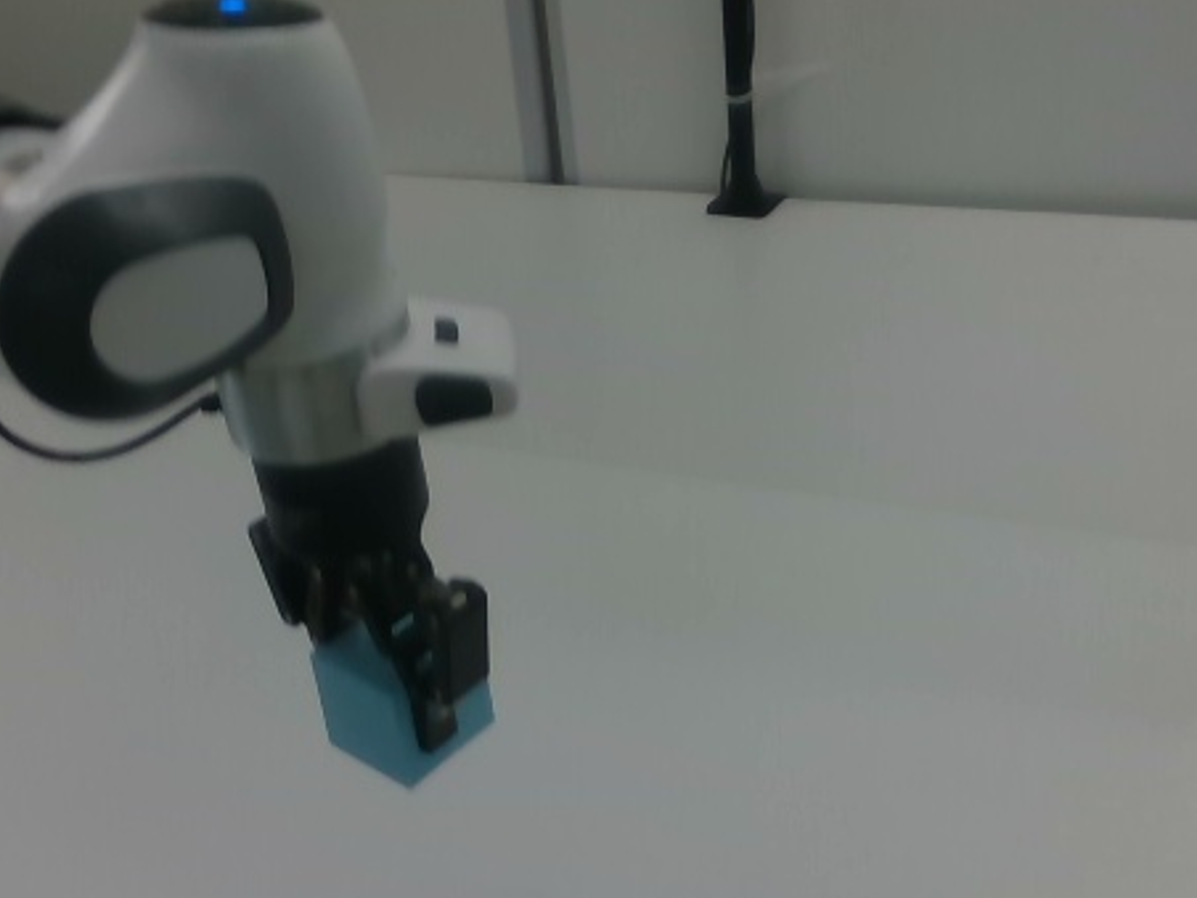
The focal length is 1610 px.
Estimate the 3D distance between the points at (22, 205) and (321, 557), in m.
0.21
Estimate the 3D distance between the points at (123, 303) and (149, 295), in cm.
1.0
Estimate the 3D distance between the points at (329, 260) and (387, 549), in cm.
14.2
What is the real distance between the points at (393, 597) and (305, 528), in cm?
5.5
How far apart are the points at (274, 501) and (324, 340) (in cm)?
9.2
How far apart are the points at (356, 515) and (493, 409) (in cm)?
7.7
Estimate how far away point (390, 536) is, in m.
0.71
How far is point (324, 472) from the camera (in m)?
0.68
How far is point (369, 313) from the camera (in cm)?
64.8
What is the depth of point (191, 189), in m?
0.57
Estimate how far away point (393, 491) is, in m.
0.70
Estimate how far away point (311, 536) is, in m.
0.70
